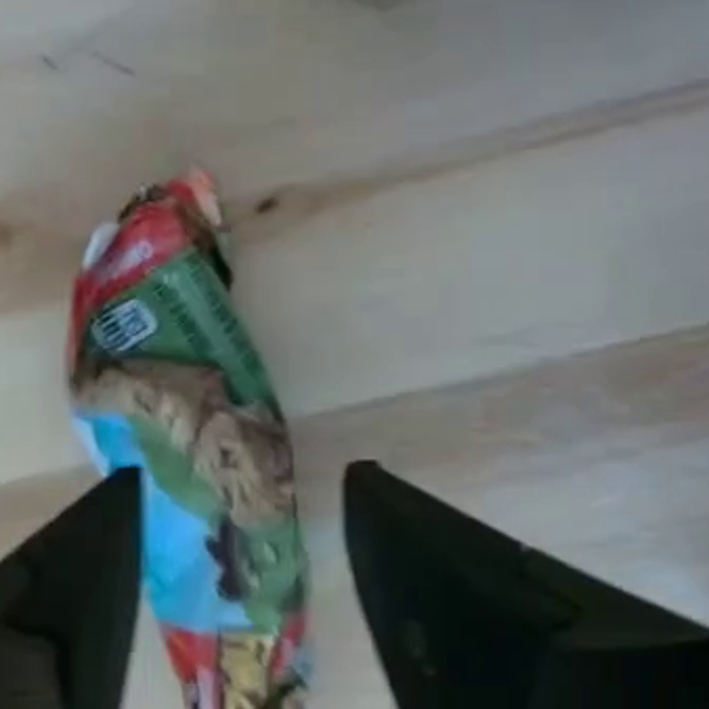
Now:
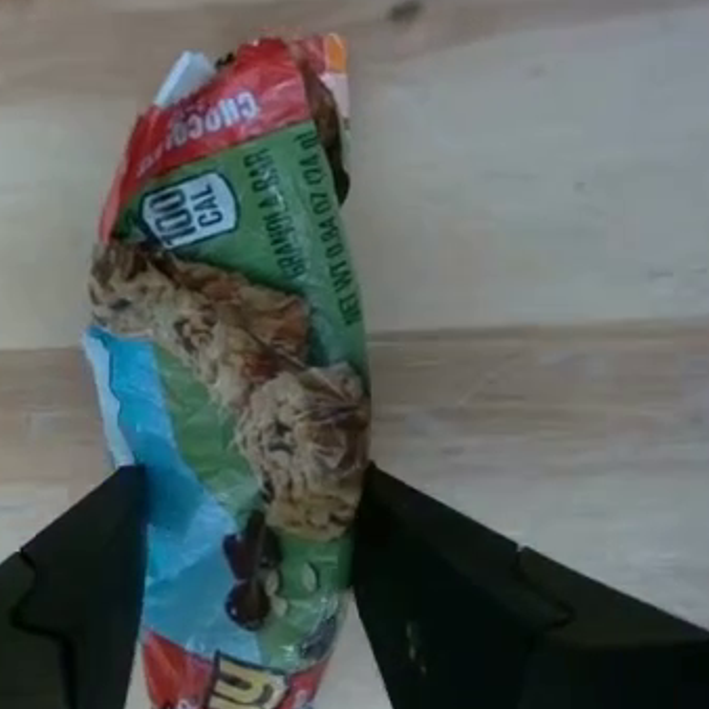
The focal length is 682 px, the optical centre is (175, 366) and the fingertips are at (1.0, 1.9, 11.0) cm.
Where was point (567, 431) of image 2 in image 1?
[460, 459]
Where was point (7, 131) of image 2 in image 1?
[10, 331]
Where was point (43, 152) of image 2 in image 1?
[38, 339]
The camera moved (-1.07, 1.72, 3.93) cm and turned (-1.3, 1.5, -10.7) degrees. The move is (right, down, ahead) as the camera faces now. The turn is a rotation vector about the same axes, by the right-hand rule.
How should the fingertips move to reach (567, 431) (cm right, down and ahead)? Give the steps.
Same point in image 1: (460, 459)
Lens distortion: small
Corrected for the turn = (460, 459) rotated by (1.3, -1.5, 10.7) degrees = (418, 491)
Parallax in x = 418 - 567 = -149 px
Pixels from centre = 418 - 175 = 243 px
Depth = (focal length × move right - pixels from centre × move ahead) / parallax = (682 × (-1.07) - 243 × 3.93) / (-149) = (-729.74 - 954.99) / (-149) = -1684.73 / (-149) = 11.3 cm
Right of the camera = (x - centre x) × depth / focal length = (567 - 175) × 11.3 / 682 = 6.5 cm
Down from the camera = (y - centre y) × depth / focal length = (431 - 366) × 11.3 / 682 = 1.1 cm
Offset = (right, down, depth) - fingertips = (6.5, 1.1, 11.3) - (1.0, 1.9, 11.0) = (5.5, -0.8, 0.3) cm
Would closing now pinch that exact spot? no
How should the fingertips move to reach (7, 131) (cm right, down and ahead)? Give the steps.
Same point in image 1: (10, 331)
Lens distortion: small
Corrected for the turn = (10, 331) rotated by (1.3, -1.5, 10.7) degrees = (2, 283)
Parallax in y = 283 - 131 = 152 px
Pixels from centre = 283 - 366 = -83 px
Depth = (focal length × move down - pixels from centre × move ahead) / parallax = (682 × 1.72 - (-83) × 3.93) / 152 = (1173.04 - (-326.19)) / 152 = 1499.23 / 152 = 9.9 cm
Right of the camera = (x - centre x) × depth / focal length = (7 - 175) × 9.9 / 682 = -2.4 cm
Down from the camera = (y - centre y) × depth / focal length = (131 - 366) × 9.9 / 682 = -3.4 cm
Offset = (right, down, depth) - fingertips = (-2.4, -3.4, 9.9) - (1.0, 1.9, 11.0) = (-3.4, -5.3, -1.1) cm
Would closing now pinch that exact spot? no
